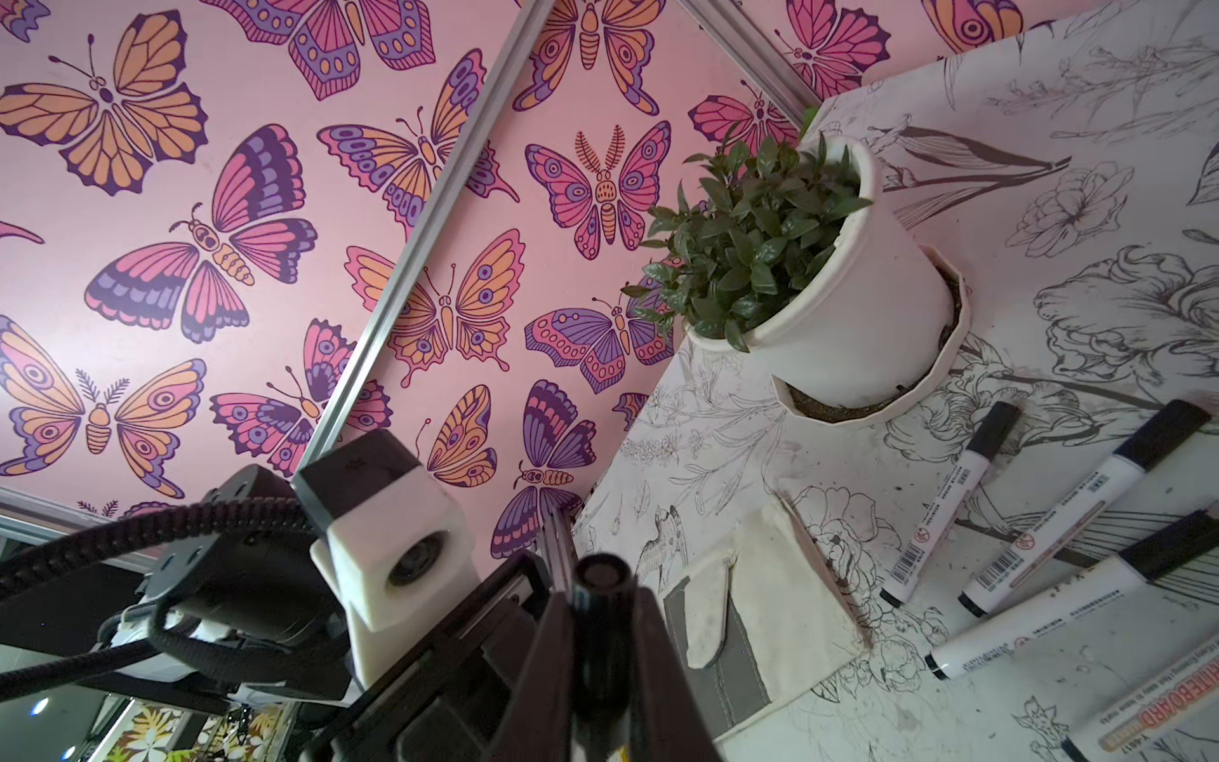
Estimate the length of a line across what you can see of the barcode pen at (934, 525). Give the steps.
Real size ~ 13.7 cm
Opposite edges: (887, 602), (1009, 403)
Apparent size = sqrt((1009 - 887)**2 + (602 - 403)**2) = 233 px
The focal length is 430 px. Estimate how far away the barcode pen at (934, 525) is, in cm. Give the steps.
Distance = focal length * real size / apparent size = 430 * 13.7 / 233 = 25.3 cm
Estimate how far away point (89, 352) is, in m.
0.550
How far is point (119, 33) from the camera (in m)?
0.473
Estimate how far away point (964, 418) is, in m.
0.289
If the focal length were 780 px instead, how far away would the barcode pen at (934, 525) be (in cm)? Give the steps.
Distance = focal length * real size / apparent size = 780 * 13.7 / 233 = 45.9 cm
